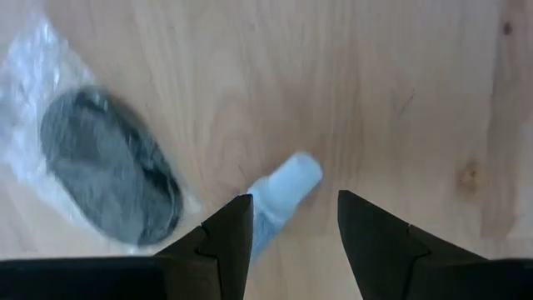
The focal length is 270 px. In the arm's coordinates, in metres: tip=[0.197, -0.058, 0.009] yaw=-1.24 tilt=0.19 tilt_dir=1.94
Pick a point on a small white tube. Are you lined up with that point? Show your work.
Small white tube: pixel (281, 192)
Going straight down, the gripper lands at: (298, 180)
Error right in the image ≈ -0.007 m
Error up in the image ≈ -0.006 m
Image right, in the arm's axes = (cos(yaw), sin(yaw)) = (cos(-1.24), sin(-1.24)) = (0.325, -0.946)
Image up, in the arm's axes = (-sin(yaw), cos(yaw)) = (0.946, 0.325)
Move = error right * image right + error up * image up = -0.007 * (0.325, -0.946) + (-0.006) * (0.946, 0.325) = (-0.008, 0.005) m
Target = tip + move = (0.197, -0.058) + (-0.008, 0.005) = (0.189, -0.053) m
Length of the move = sqrt((-0.008)^2 + 0.005^2) = 0.009 m
Lined up (within 0.02 m)? 0.009 < 0.02, so yes
